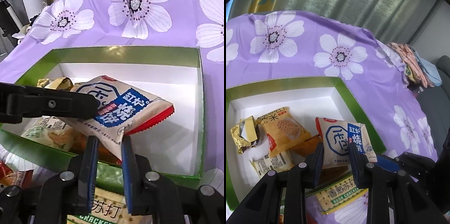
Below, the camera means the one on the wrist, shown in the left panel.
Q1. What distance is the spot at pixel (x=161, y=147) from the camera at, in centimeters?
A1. 21.3 cm.

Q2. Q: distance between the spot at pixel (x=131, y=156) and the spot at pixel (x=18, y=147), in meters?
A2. 0.160 m.

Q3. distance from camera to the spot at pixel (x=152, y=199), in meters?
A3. 0.072 m.

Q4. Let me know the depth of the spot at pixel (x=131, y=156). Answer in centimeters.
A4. 9.9 cm.

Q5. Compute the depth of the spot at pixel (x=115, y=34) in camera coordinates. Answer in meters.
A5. 0.533 m.

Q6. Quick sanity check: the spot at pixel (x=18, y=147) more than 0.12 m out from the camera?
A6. Yep.

